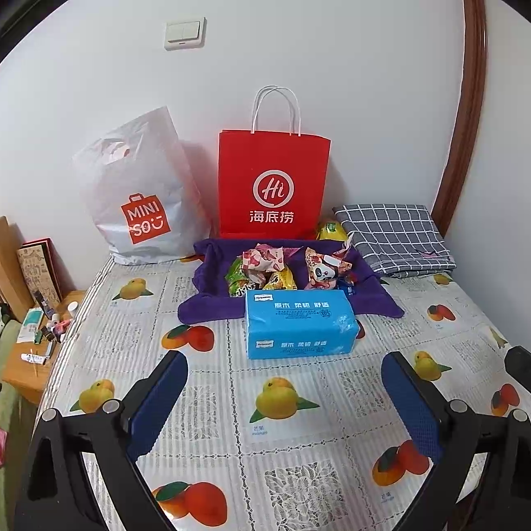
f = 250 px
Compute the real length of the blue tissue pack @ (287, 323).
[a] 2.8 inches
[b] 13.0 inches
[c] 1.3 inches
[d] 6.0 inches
d
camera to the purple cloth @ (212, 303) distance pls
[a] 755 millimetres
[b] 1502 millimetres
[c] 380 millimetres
c
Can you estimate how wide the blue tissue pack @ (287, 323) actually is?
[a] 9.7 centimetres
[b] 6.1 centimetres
a
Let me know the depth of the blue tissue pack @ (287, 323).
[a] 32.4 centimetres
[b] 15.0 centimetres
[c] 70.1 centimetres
a
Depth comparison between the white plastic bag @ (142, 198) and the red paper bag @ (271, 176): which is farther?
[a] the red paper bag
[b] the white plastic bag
a
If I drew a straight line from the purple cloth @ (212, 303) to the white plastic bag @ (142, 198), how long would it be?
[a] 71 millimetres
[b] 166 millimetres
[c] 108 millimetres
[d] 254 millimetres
d
